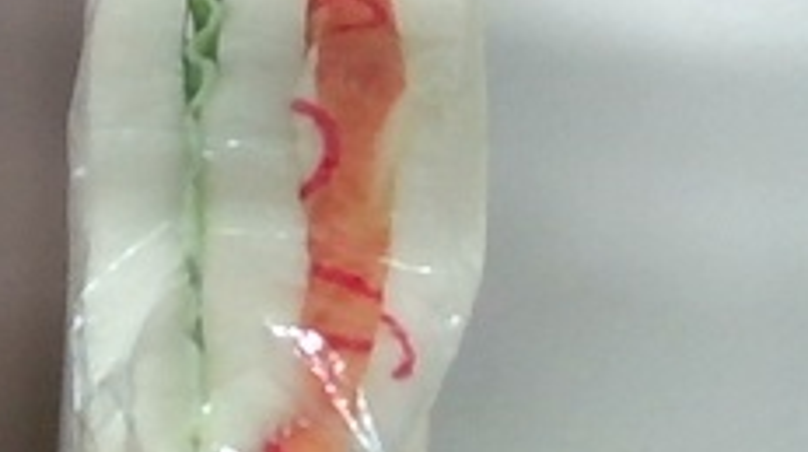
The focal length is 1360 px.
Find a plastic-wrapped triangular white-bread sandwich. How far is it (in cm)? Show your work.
Location: (271, 292)
Edges: (68, 360), (445, 376)
Size in the image = sqrt((445 - 68)^2 + (376 - 360)^2) = 377 px
Real size: about 4.2 cm
Distance from the camera = focal length * real size / size in the image = 1360 * 4.2 / 377 = 15.2 cm
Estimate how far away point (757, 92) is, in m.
0.34
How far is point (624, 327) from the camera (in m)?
0.35
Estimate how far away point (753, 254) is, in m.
0.35
